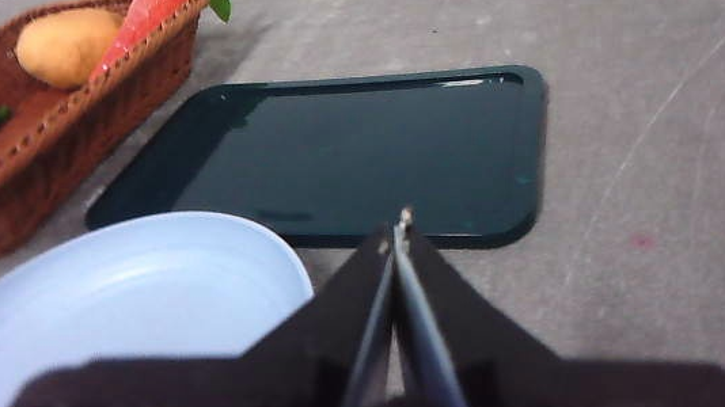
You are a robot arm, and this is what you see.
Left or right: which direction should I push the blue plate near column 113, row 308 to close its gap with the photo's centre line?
right
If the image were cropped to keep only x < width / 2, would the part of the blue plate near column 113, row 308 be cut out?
no
